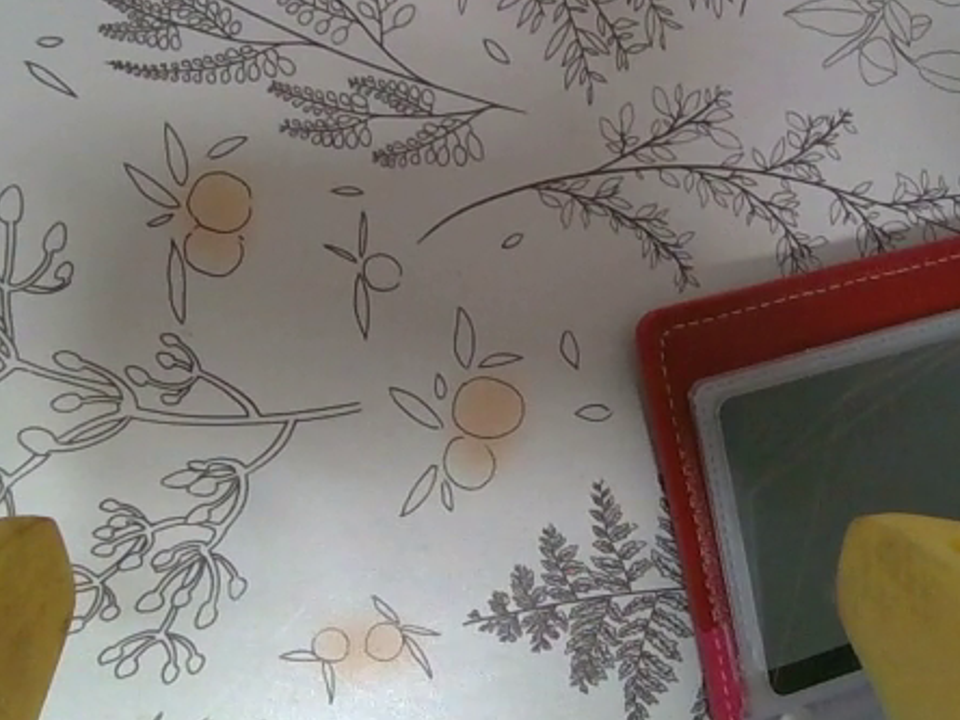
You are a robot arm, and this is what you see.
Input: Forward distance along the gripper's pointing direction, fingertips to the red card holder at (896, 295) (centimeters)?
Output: ~6.7 cm
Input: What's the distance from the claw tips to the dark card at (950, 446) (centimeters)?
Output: ~10.7 cm
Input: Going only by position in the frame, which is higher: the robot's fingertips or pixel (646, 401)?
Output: pixel (646, 401)
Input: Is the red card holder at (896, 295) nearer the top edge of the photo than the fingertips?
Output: yes
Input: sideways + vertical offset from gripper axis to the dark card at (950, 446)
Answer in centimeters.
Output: 8.7 cm to the right and 3.0 cm down
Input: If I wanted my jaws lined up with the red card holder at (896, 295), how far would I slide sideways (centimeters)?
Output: 7.7 cm to the right
